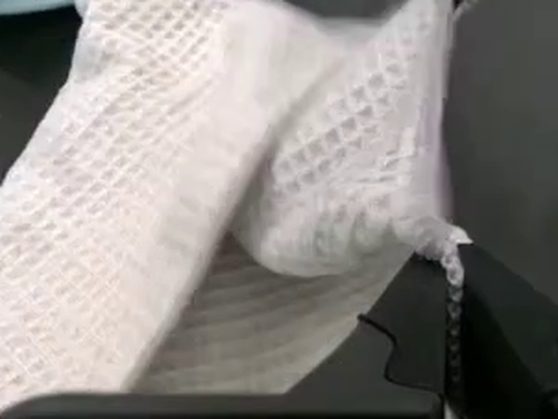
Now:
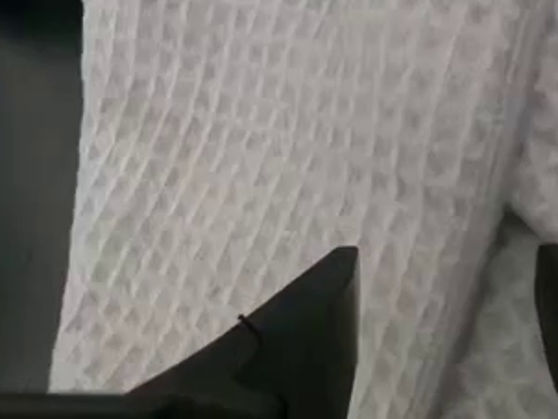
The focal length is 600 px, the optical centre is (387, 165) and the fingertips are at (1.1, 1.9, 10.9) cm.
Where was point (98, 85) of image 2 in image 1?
[44, 140]
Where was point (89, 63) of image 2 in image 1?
[45, 125]
